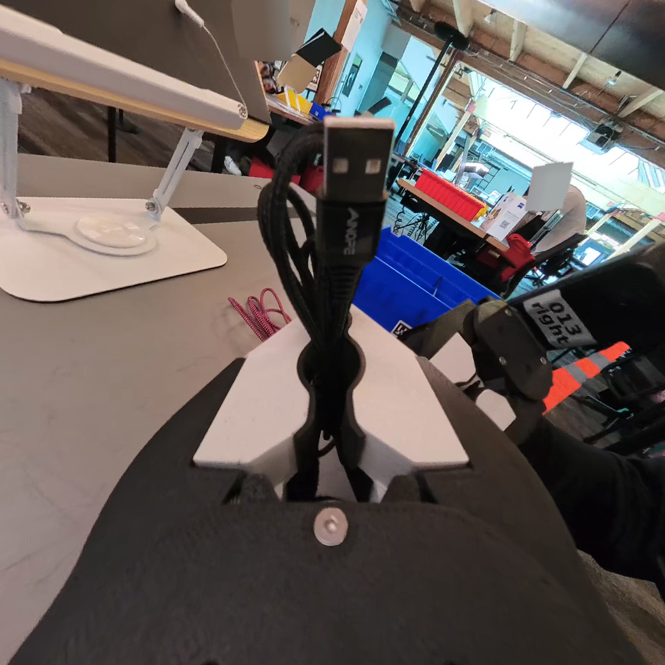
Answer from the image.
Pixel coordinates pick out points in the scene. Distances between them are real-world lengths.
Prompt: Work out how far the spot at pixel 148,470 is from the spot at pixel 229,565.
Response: 3 centimetres

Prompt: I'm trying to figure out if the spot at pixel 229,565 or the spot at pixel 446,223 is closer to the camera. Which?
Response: The spot at pixel 229,565

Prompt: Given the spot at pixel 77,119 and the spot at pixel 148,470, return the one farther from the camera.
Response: The spot at pixel 77,119

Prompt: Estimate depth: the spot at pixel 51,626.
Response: 4 centimetres

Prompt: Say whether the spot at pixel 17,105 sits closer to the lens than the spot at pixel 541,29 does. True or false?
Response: True

